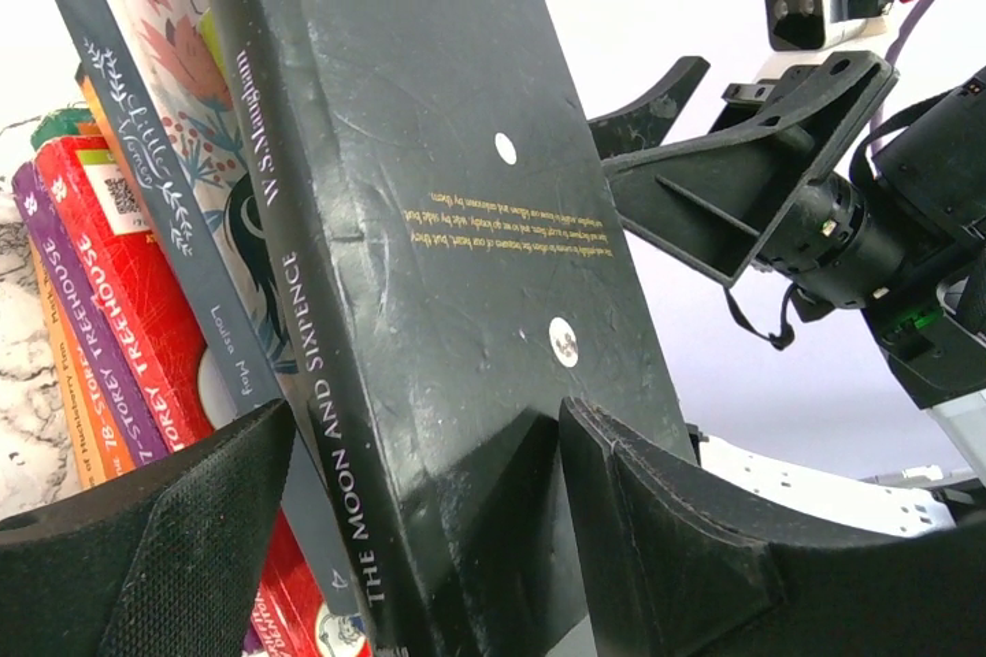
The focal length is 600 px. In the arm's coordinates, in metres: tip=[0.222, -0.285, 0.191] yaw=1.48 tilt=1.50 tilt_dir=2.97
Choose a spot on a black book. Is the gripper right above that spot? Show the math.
Black book: pixel (458, 277)
Going straight down, the gripper lands at: (424, 409)
Offset right in the image ≈ -0.018 m, after correcting for the viewing angle (in raw pixels, the point is right of the landing spot)
Offset up in the image ≈ 0.019 m
Image right, in the arm's axes = (cos(yaw), sin(yaw)) = (cos(1.48), sin(1.48)) = (0.091, 0.996)
Image up, in the arm's axes = (-sin(yaw), cos(yaw)) = (-0.996, 0.091)
Move = offset right × image right + offset up × image up = -0.018 × (0.091, 0.996) + 0.019 × (-0.996, 0.091) = (-0.021, -0.016) m
New position = tip + move = (0.222, -0.285) + (-0.021, -0.016) = (0.201, -0.301) m
Length of the move = √((-0.021)² + (-0.016)²) = 0.026 m
Lined up (within 0.02 m)? 0.026 ≥ 0.02, so no
